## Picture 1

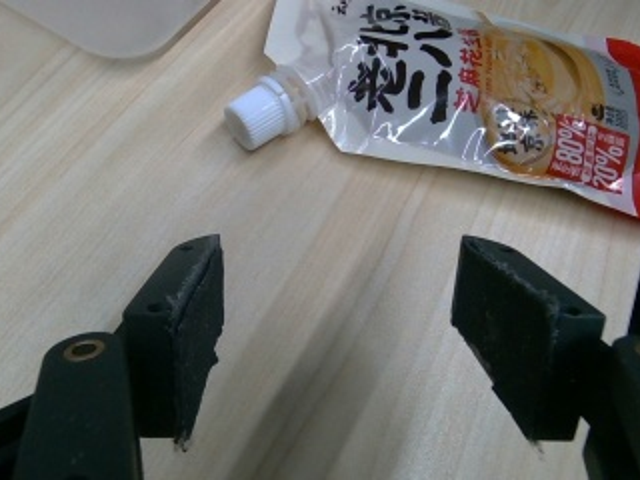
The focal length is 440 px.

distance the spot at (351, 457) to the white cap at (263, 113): 10.9 cm
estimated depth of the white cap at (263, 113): 14.4 cm
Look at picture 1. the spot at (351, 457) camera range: 12.2 cm
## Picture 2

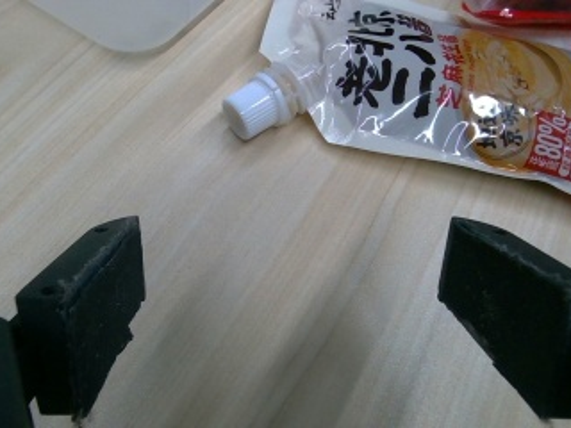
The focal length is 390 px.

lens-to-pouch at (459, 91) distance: 15.0 cm
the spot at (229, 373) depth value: 11.5 cm
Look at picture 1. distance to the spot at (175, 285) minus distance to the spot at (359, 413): -5.3 cm
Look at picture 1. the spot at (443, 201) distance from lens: 15.8 cm
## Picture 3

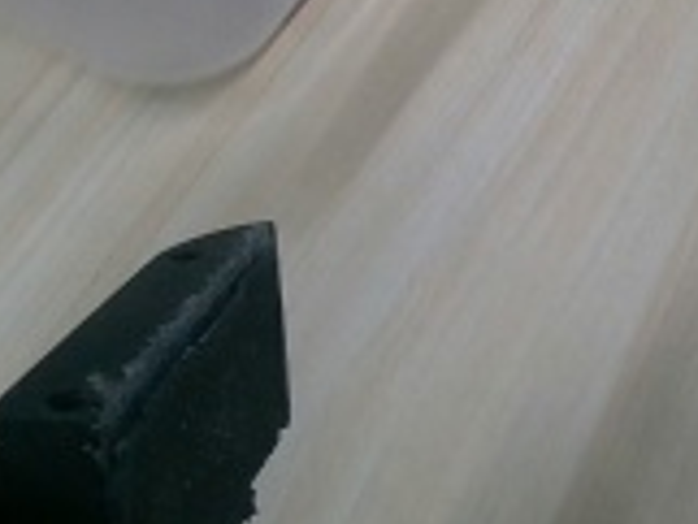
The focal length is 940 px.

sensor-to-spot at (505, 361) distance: 15.9 cm
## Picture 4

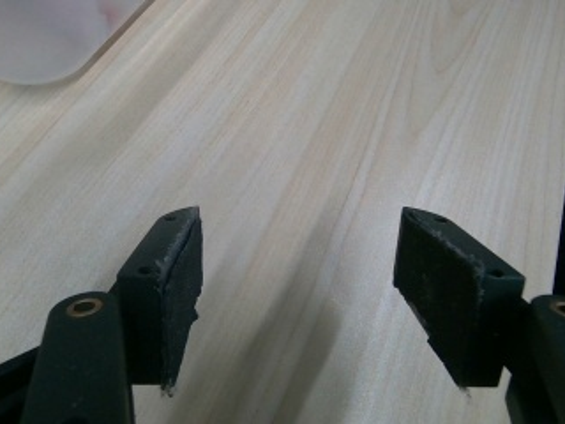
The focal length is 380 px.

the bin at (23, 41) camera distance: 13.8 cm
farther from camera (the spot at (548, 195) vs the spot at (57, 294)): the spot at (548, 195)
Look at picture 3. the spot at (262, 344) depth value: 9.1 cm
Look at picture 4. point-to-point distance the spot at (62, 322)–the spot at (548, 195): 18.1 cm
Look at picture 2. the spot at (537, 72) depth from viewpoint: 16.0 cm
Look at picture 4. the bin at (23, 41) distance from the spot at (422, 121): 16.0 cm
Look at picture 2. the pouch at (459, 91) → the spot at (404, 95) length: 2.1 cm
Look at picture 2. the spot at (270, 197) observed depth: 14.2 cm
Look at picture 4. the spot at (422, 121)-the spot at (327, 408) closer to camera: the spot at (327, 408)
